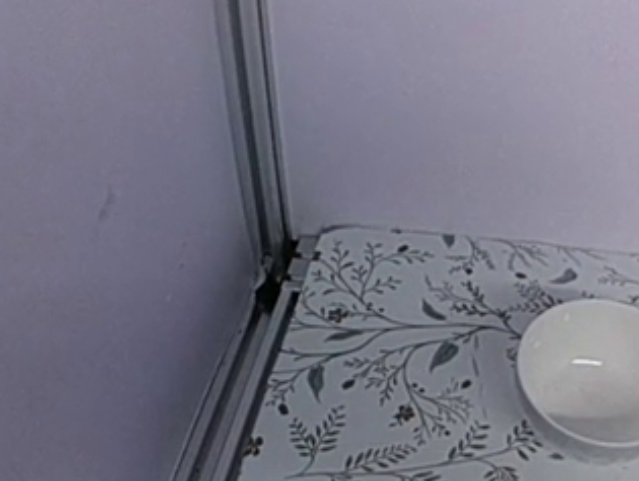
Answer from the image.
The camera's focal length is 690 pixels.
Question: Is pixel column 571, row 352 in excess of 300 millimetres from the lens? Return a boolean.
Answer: True

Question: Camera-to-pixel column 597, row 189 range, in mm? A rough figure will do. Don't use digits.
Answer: Five hundred forty millimetres

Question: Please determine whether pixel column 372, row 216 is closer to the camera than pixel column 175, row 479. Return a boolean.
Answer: False

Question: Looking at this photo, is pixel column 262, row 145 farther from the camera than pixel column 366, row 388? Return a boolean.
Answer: True

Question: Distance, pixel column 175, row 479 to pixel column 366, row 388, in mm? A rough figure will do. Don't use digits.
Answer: One hundred fifty-three millimetres

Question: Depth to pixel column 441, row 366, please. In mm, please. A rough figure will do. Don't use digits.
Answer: Four hundred ninety-four millimetres

